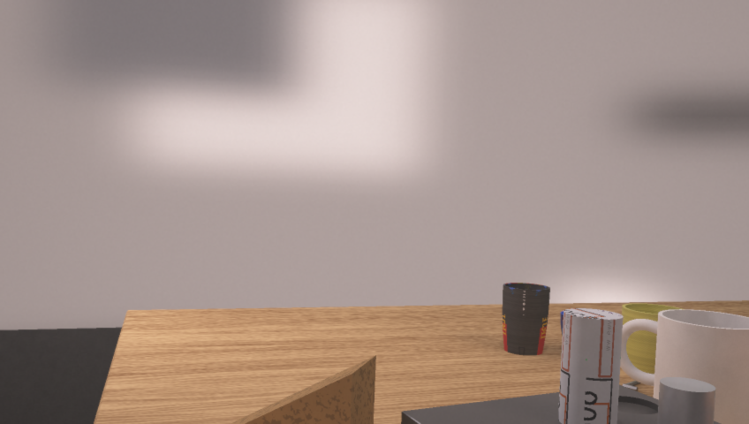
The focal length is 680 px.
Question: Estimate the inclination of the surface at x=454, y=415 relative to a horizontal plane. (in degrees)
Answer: roughly 0°

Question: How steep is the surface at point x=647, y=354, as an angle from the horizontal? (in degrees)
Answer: roughly 84°

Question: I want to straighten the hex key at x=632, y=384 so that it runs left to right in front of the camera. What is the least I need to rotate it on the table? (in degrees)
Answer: roughly 42°

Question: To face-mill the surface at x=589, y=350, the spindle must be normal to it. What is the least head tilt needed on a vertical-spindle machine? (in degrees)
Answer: roughly 90°

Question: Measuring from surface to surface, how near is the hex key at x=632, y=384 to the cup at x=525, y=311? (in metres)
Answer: roughly 0.113 metres

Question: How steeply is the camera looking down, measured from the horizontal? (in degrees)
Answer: roughly 3°

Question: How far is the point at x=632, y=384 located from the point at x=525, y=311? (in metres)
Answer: roughly 0.132 metres

